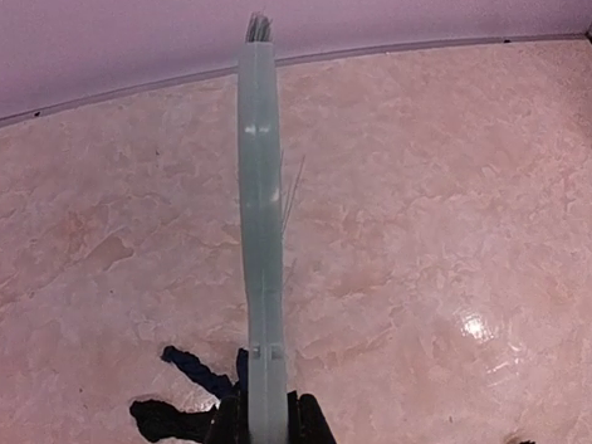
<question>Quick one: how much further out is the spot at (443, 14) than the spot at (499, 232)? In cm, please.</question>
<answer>About 13.5 cm.</answer>
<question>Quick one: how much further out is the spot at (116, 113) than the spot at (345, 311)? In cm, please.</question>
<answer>About 9.1 cm.</answer>
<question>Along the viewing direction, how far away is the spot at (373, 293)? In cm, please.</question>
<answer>About 35.6 cm.</answer>
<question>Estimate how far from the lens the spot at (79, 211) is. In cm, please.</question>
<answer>About 37.3 cm.</answer>
